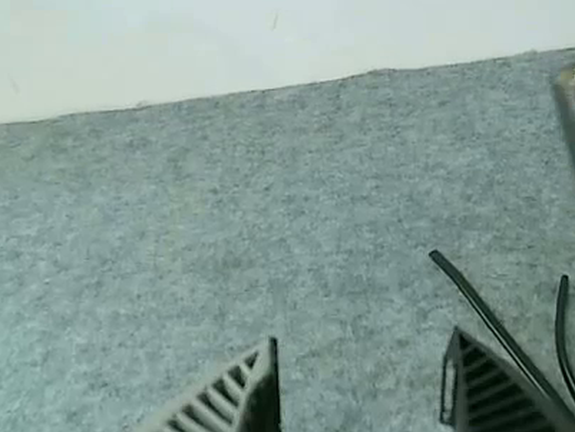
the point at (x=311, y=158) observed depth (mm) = 406
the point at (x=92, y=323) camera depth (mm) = 348
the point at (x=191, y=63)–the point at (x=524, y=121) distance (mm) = 253
